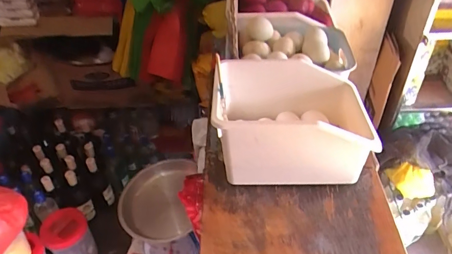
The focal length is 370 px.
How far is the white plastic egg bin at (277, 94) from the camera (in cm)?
61.3
